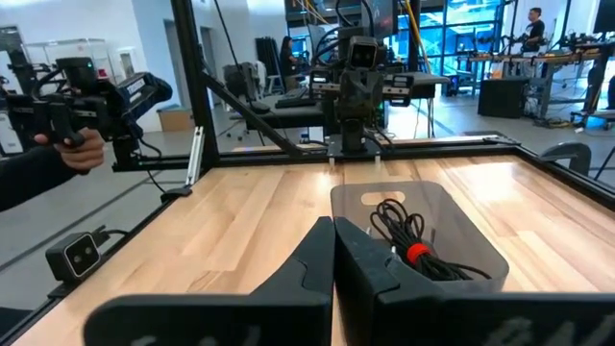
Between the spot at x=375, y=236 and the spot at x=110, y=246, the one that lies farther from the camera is the spot at x=110, y=246.
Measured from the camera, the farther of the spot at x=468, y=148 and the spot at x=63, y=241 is the spot at x=468, y=148.
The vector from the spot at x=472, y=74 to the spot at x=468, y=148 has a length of 461 centimetres.
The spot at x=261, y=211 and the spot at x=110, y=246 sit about 23 centimetres from each other.
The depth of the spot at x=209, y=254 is 43 centimetres.
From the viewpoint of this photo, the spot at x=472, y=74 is 458 centimetres away.
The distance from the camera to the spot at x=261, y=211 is 54 centimetres.
